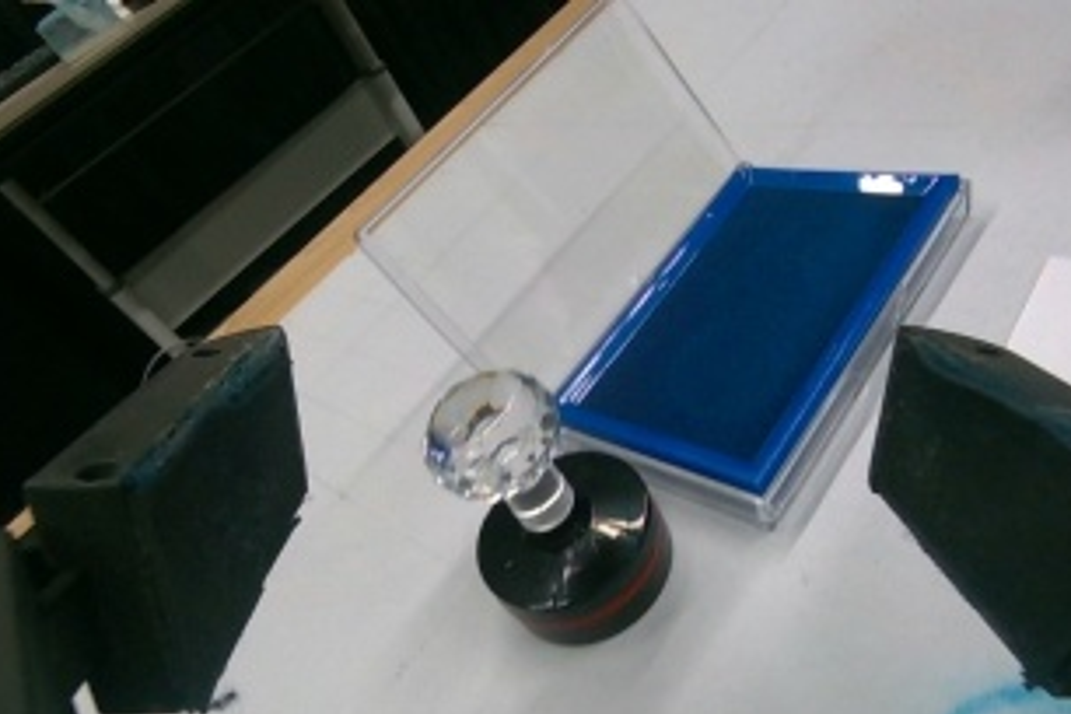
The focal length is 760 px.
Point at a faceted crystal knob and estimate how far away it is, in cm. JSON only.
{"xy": [495, 418], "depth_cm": 17.6}
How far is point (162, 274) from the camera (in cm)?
157.4
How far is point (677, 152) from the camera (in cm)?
29.2
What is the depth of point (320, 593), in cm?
26.7
